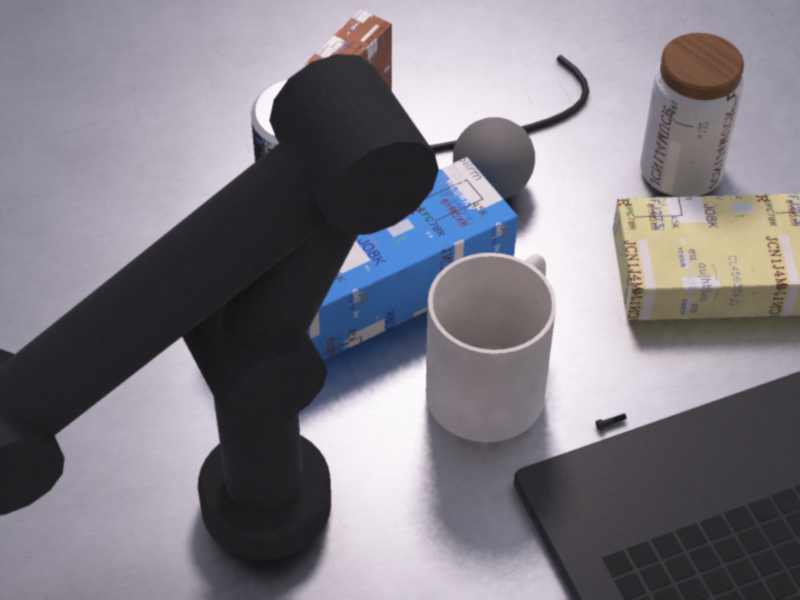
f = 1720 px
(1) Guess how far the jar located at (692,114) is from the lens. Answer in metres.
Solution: 1.32
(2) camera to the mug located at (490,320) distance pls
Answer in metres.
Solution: 1.27
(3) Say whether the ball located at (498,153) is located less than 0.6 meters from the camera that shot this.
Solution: nope
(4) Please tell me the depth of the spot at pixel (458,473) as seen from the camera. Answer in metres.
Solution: 1.23
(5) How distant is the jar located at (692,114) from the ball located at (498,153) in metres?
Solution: 0.15
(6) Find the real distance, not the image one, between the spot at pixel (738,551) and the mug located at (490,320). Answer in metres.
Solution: 0.25
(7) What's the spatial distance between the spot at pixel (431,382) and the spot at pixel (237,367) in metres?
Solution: 0.25
